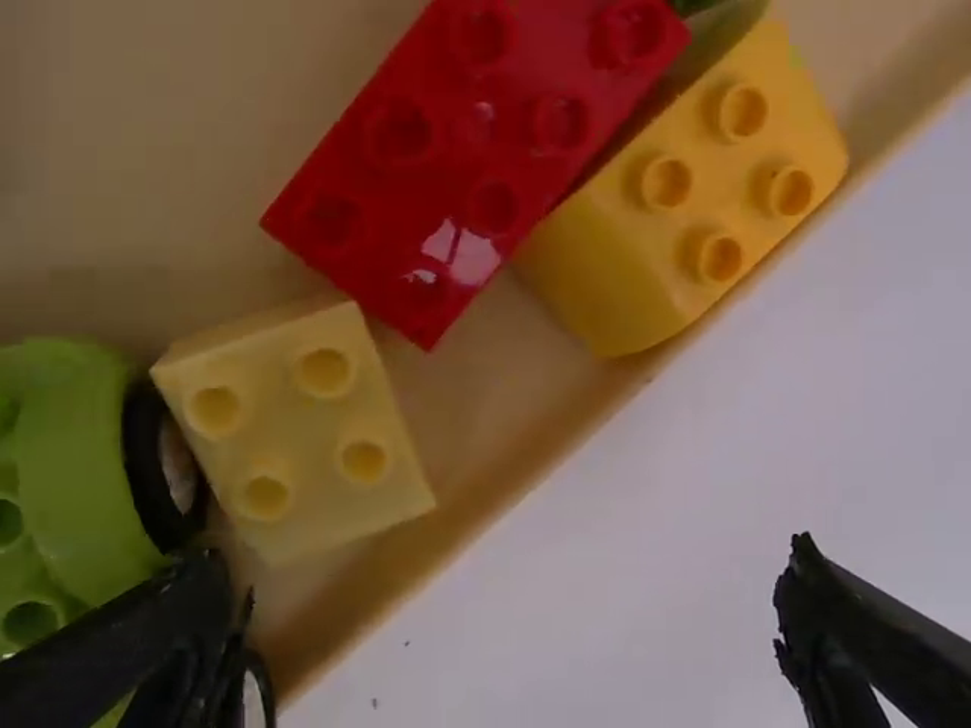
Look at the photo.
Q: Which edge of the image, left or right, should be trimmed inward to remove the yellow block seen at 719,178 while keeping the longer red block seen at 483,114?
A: Right.
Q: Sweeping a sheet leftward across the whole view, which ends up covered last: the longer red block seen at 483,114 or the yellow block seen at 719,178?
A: The longer red block.
